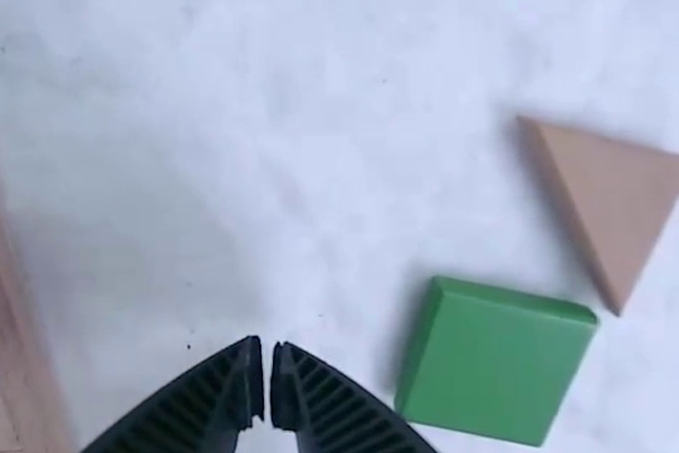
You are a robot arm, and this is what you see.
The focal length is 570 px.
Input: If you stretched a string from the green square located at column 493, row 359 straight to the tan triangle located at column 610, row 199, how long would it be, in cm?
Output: 4.1 centimetres
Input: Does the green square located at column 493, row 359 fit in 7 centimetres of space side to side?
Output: yes
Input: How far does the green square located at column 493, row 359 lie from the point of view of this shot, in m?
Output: 0.126 metres
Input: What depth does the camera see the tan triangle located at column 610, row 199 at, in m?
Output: 0.114 metres
